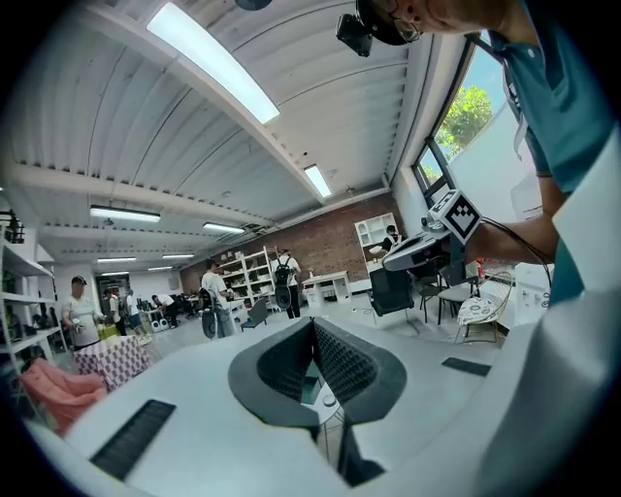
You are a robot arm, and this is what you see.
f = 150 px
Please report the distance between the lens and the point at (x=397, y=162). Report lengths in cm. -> 373
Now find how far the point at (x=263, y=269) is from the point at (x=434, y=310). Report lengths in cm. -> 660
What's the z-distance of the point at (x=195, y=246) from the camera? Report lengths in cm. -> 704
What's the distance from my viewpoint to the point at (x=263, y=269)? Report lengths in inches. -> 268
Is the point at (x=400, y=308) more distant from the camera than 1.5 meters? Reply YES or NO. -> YES
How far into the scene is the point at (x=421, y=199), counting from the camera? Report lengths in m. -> 3.72
